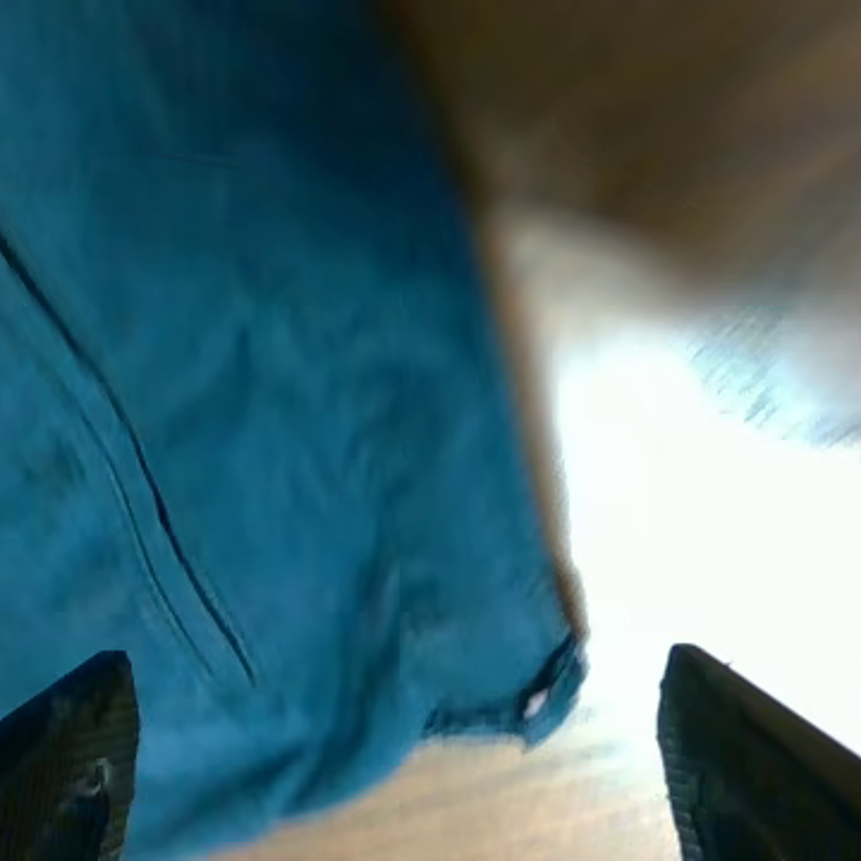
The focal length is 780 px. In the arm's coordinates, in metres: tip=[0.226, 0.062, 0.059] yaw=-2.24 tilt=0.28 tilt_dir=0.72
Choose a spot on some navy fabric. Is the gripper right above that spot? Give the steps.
Navy fabric: at (72, 407)
Spot straight below the gripper: (486, 480)
Error right in the picture ≈ -0.093 m
Error up in the picture ≈ 0.007 m
Picture right, in the arm's axes = (cos(yaw), sin(yaw)) = (cos(-2.24), sin(-2.24)) = (-0.620, -0.784)
Picture up, in the arm's axes = (-sin(yaw), cos(yaw)) = (0.784, -0.620)
Move = error right × picture right + error up × picture up = -0.093 × (-0.620, -0.784) + 0.007 × (0.784, -0.620) = (0.063, 0.069) m
Target = tip + move = (0.226, 0.062) + (0.063, 0.069) = (0.289, 0.131) m
Length of the move = √(0.063² + 0.069²) = 0.093 m
Lined up (within 0.02 m)? 0.093 ≥ 0.02, so no
